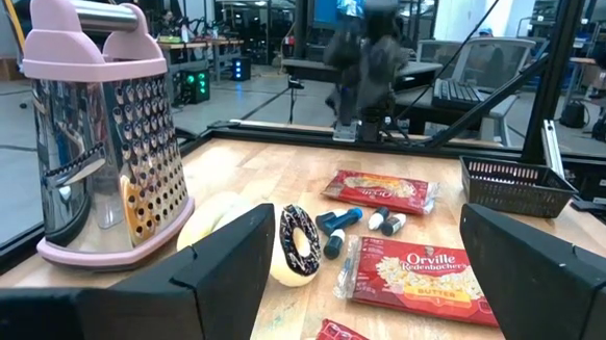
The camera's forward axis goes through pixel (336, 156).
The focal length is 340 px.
State the position of the small bottle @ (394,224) relative to the fingertips of the gripper as x, y, z values in mm, with the camera axes being x right, y up, z backward. (66, -70, -331)
The red butter-popcorn packet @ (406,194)'s position minus the fingertip position, in camera axes x right, y up, z backward, units of mm: what is it? (100, -42, -419)
